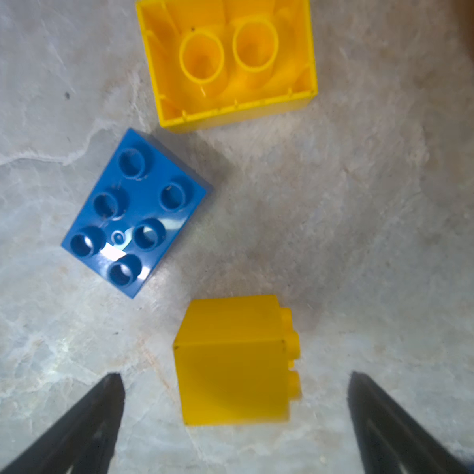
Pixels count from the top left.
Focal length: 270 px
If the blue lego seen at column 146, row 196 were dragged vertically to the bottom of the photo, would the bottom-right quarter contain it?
no
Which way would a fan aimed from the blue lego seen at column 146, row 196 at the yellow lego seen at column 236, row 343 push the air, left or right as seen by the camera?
right
